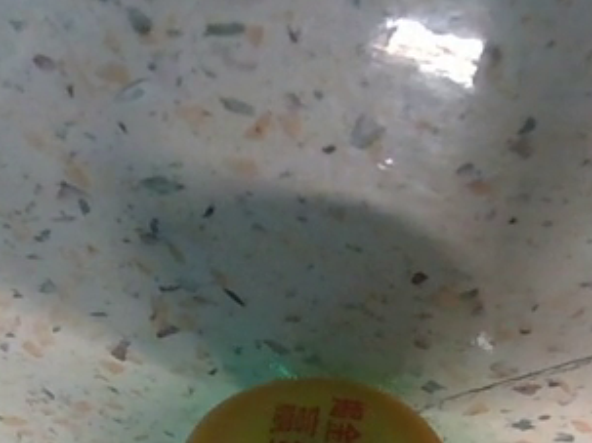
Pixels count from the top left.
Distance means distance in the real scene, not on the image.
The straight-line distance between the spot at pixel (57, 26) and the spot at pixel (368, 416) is 2.0 inches.
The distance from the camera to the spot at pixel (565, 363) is 3.4 inches.
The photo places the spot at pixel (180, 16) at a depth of 2.5 inches.
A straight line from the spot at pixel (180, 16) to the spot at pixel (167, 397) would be 2.3 inches long.
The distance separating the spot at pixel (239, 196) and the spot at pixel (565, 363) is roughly 1.7 inches.
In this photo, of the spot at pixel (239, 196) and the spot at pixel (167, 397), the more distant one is the spot at pixel (167, 397).
